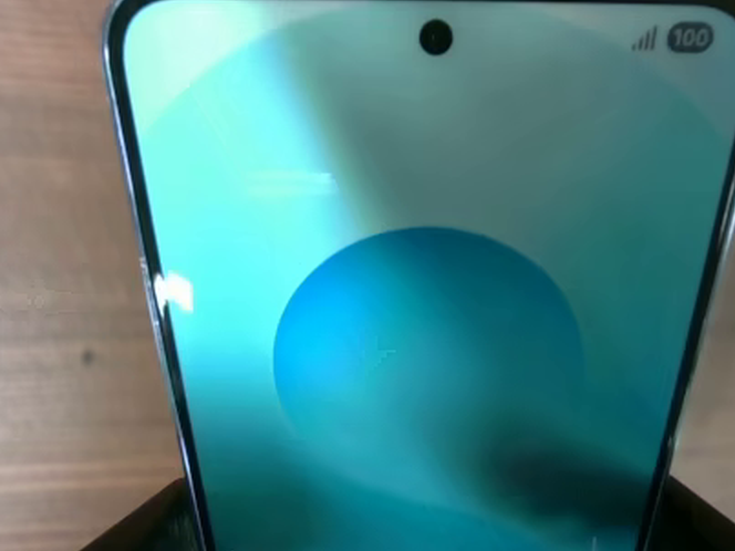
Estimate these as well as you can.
**Please estimate the fingertips' distance from the phone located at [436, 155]. Use inches. Round it. Reply in plain English.**
The phone is 2 inches away.

